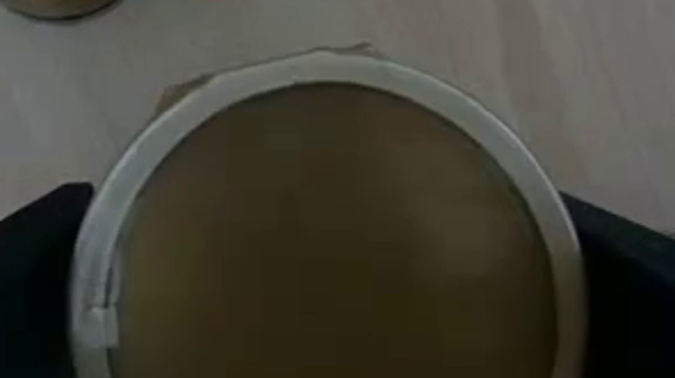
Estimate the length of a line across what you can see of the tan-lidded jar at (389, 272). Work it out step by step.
Real size ≈ 5.7 cm
Endpoints: (71, 272), (584, 272)
Apparent size = 584 − 71 = 513 px
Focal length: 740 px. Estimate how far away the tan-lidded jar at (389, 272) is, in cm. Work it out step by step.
Depth = focal length × real size / apparent size = 740 × 5.7 / 513 = 8.2 cm
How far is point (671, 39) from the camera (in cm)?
19.4
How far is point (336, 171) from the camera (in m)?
0.081
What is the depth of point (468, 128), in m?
0.081
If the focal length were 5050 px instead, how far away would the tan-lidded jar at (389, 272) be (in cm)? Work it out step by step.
Depth = focal length × real size / apparent size = 5050 × 5.7 / 513 = 56.1 cm
